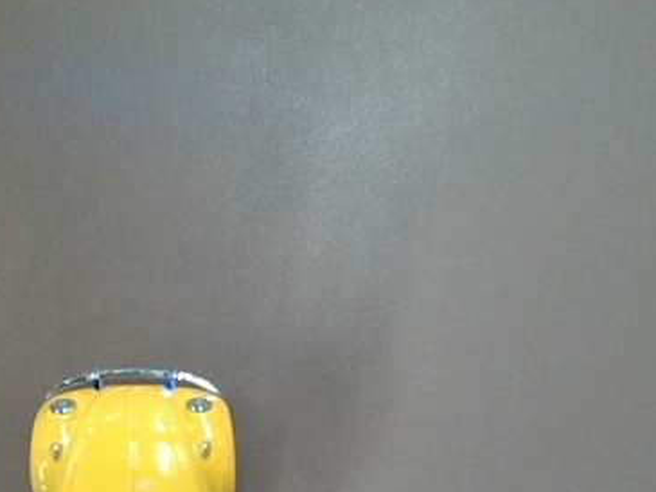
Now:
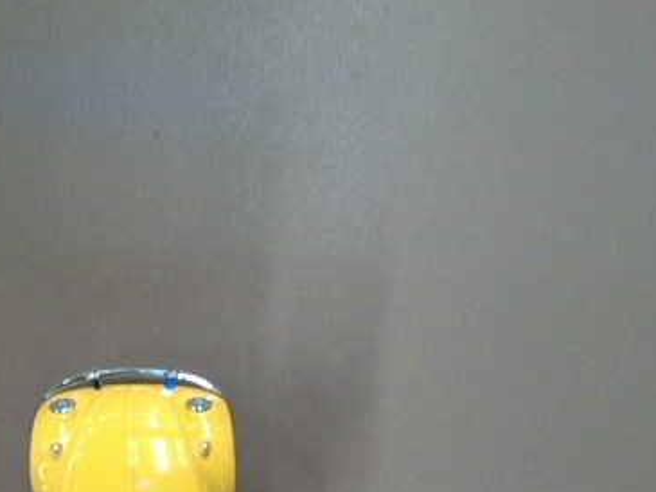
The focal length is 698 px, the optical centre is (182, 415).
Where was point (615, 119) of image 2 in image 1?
out of view
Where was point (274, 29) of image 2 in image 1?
out of view
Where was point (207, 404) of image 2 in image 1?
moved
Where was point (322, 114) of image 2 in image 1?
out of view
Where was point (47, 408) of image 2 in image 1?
moved
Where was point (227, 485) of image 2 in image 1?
moved
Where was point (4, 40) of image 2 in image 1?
out of view
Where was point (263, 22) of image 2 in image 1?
out of view
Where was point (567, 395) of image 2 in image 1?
out of view
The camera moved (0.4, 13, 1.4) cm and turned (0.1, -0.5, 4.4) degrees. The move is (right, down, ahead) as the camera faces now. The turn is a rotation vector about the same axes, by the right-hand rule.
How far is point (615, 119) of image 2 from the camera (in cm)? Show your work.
In image 1: out of view, so can't triangulate
Estimated depth: about 15.7 cm
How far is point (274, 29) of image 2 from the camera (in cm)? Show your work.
In image 1: out of view, so can't triangulate
Estimated depth: about 15.7 cm
